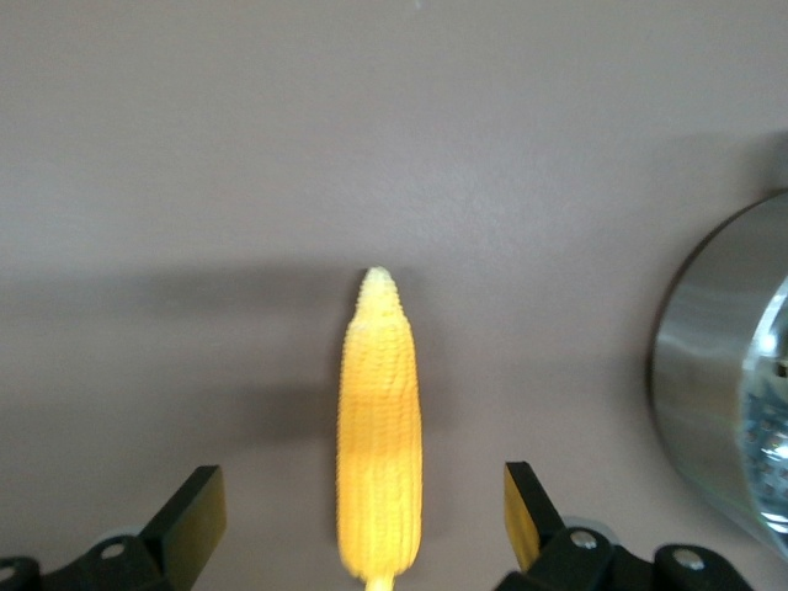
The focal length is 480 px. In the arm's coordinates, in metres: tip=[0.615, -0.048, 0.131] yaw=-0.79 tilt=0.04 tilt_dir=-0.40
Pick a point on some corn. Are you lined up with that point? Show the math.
Corn: pixel (378, 430)
Spot straight below the gripper: (368, 396)
Offset right in the image ≈ 0.005 m
Offset up in the image ≈ -0.018 m
Image right, in the arm's axes = (cos(yaw), sin(yaw)) = (cos(-0.79), sin(-0.79)) = (0.704, -0.710)
Image up, in the arm's axes = (-sin(yaw), cos(yaw)) = (0.710, 0.704)
Move = offset right · image right + offset up · image up = 0.005 · (0.704, -0.710) + (-0.018) · (0.710, 0.704) = (-0.009, -0.016) m
New position = tip + move = (0.615, -0.048) + (-0.009, -0.016) = (0.606, -0.064) m
Length of the move = √((-0.009)² + (-0.016)²) = 0.018 m
Lined up (within 0.02 m)? 0.018 < 0.02, so yes
